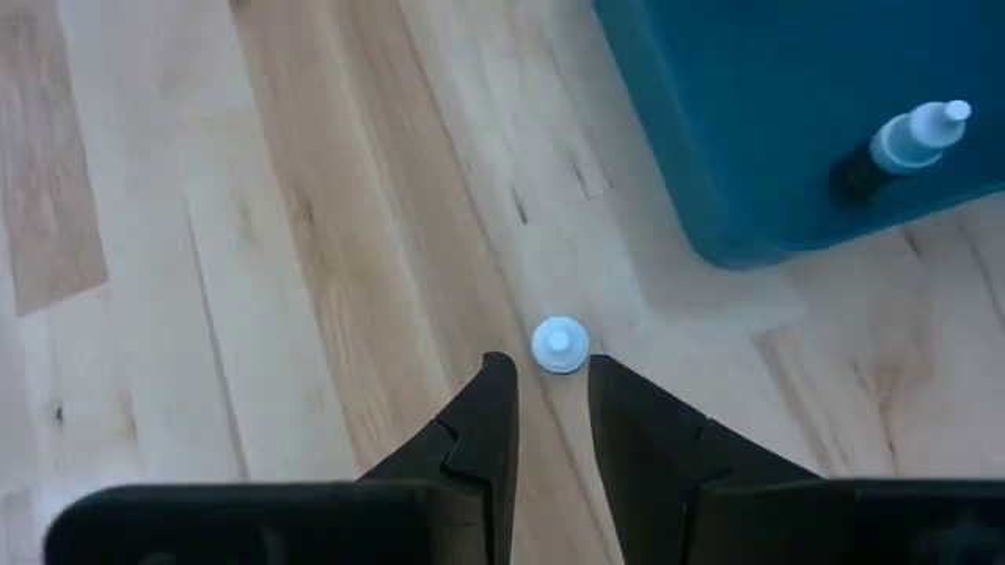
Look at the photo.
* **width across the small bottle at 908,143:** 1.7 centimeters.
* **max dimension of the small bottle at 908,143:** 4.8 centimeters.
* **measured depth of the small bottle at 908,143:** 15.2 centimeters.
